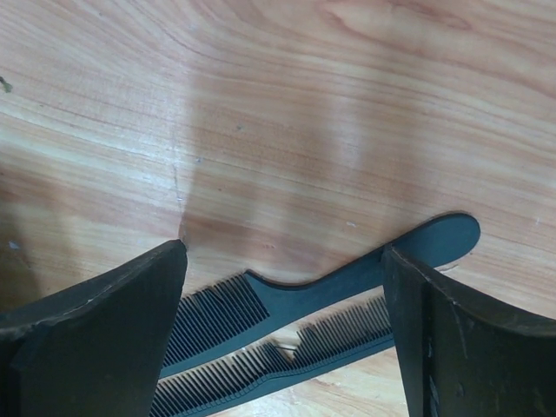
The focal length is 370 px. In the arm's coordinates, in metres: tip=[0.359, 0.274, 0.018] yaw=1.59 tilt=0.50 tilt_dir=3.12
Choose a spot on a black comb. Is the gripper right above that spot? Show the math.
Black comb: pixel (215, 387)
Going straight down, the gripper lands at: (282, 246)
Error right in the image ≈ -0.036 m
Error up in the image ≈ -0.079 m
Image right, in the arm's axes = (cos(yaw), sin(yaw)) = (cos(1.59), sin(1.59)) = (-0.019, 1.000)
Image up, in the arm's axes = (-sin(yaw), cos(yaw)) = (-1.000, -0.019)
Move = error right × image right + error up × image up = -0.036 × (-0.019, 1.000) + (-0.079) × (-1.000, -0.019) = (0.080, -0.034) m
New position = tip + move = (0.359, 0.274) + (0.080, -0.034) = (0.439, 0.240) m
Length of the move = √(0.080² + (-0.034)²) = 0.087 m
Lined up (within 0.02 m)? 0.087 ≥ 0.02, so no
